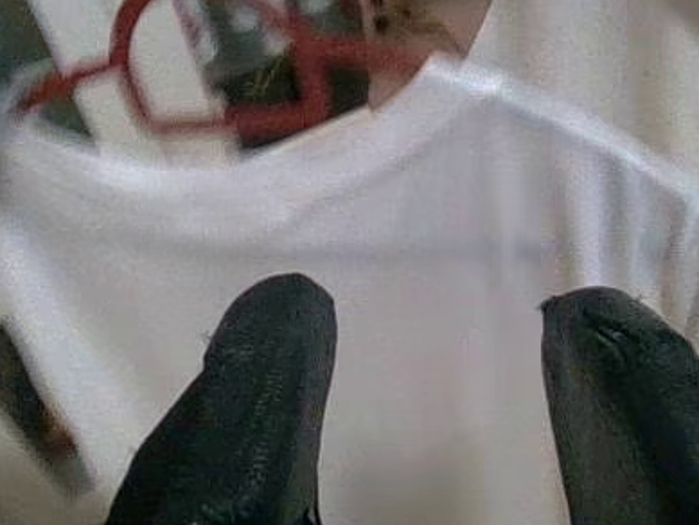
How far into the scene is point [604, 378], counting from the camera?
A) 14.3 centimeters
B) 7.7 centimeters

B

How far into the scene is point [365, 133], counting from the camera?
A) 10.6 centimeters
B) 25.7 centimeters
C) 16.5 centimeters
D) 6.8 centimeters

B

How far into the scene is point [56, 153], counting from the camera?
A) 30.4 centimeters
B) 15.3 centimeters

A

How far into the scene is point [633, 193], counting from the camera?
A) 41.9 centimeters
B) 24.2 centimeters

B

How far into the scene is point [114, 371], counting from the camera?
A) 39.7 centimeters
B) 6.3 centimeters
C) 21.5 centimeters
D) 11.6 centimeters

A

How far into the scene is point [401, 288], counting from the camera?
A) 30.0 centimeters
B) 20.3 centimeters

A

